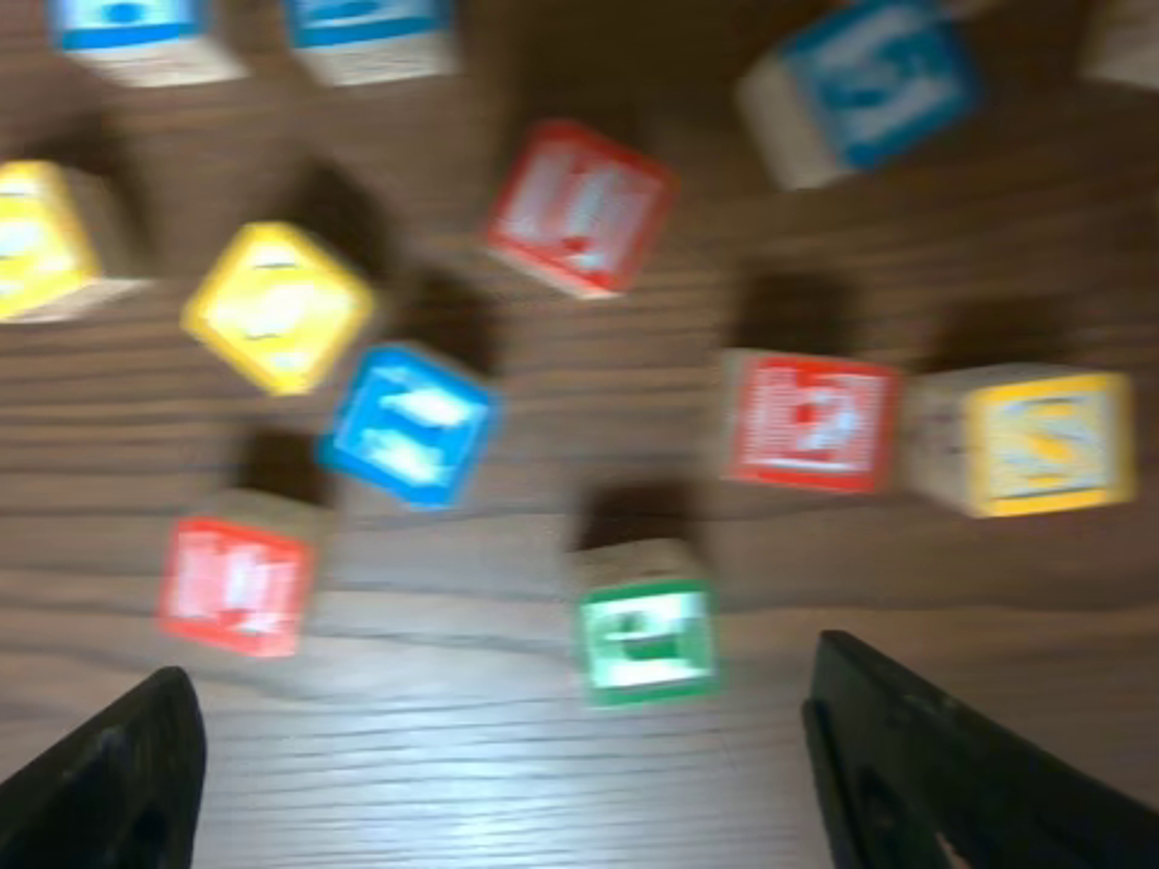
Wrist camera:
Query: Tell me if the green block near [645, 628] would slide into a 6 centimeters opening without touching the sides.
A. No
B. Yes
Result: B
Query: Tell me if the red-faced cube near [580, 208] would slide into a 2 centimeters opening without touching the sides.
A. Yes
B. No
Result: B
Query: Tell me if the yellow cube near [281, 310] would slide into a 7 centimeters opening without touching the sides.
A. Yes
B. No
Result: A
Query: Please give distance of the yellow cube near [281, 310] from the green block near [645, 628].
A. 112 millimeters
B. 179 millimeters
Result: A
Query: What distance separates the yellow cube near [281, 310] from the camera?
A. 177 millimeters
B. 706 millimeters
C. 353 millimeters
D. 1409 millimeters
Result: A
